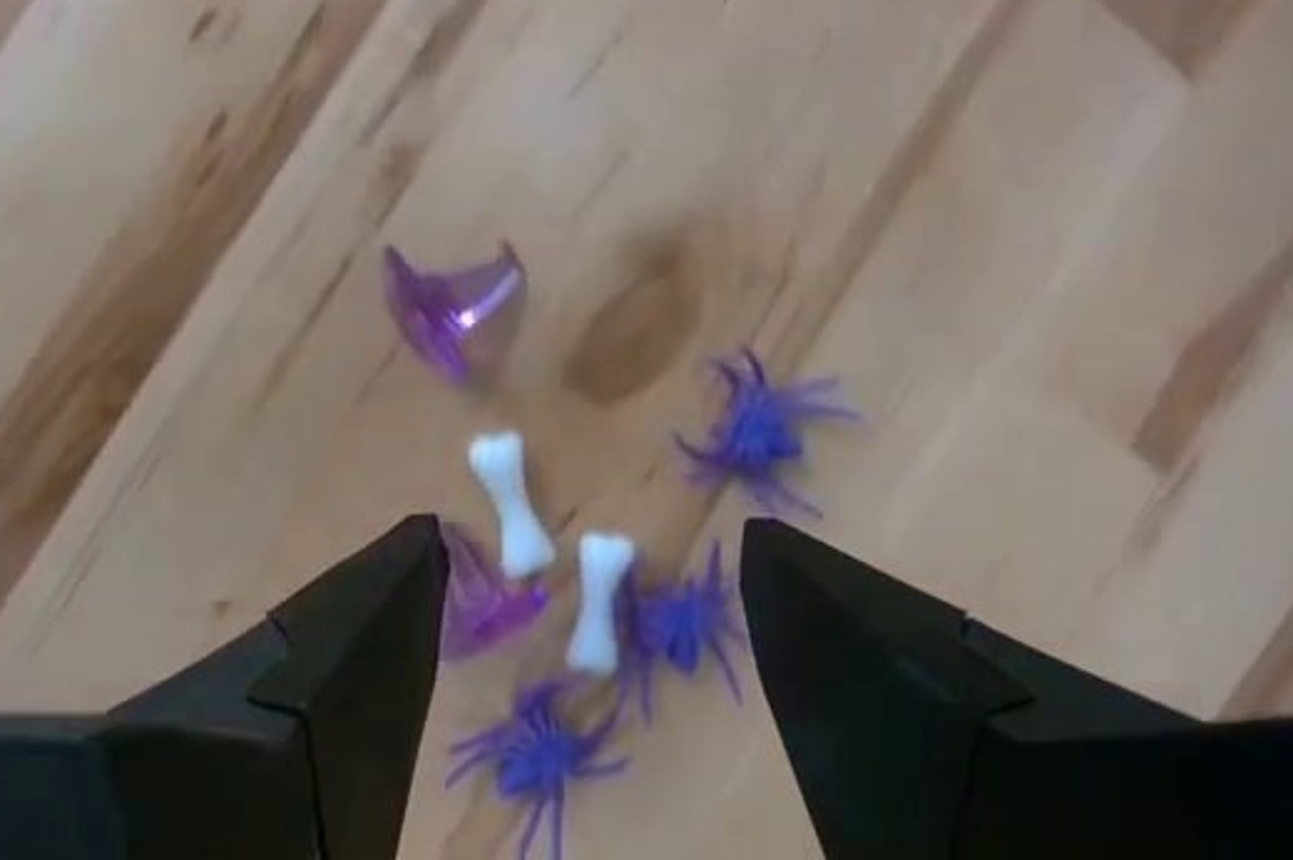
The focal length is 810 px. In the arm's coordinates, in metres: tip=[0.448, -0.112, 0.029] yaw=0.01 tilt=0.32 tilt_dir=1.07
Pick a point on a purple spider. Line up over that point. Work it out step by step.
Purple spider: at (754, 438)
Going straight down, the gripper lands at: (555, 513)
Gap right in the image ≈ 0.037 m
Gap up in the image ≈ 0.013 m
Image right, in the arm's axes = (cos(yaw), sin(yaw)) = (cos(0.01), sin(0.01)) = (1.000, 0.010)
Image up, in the arm's axes = (-sin(yaw), cos(yaw)) = (-0.010, 1.000)
Move = gap right * image right + gap up * image up = 0.037 * (1.000, 0.010) + 0.013 * (-0.010, 1.000) = (0.037, 0.013) m
Target = tip + move = (0.448, -0.112) + (0.037, 0.013) = (0.485, -0.099) m
Distance to move = sqrt(0.037^2 + 0.013^2) = 0.039 m
Lined up before the move (within 0.02 m)? 0.039 >= 0.02, so no
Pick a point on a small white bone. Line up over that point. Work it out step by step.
Small white bone: at (493, 448)
Going straight down, the gripper lands at: (555, 513)
Gap right in the image ≈ -0.012 m
Gap up in the image ≈ 0.012 m
Image right, in the arm's axes = (cos(yaw), sin(yaw)) = (cos(0.01), sin(0.01)) = (1.000, 0.010)
Image up, in the arm's axes = (-sin(yaw), cos(yaw)) = (-0.010, 1.000)
Move = gap right * image right + gap up * image up = -0.012 * (1.000, 0.010) + 0.012 * (-0.010, 1.000) = (-0.012, 0.012) m
Target = tip + move = (0.448, -0.112) + (-0.012, 0.012) = (0.436, -0.100) m
Distance to move = sqrt((-0.012)^2 + 0.012^2) = 0.017 m
Lined up before the move (within 0.02 m)? 0.017 < 0.02, so yes
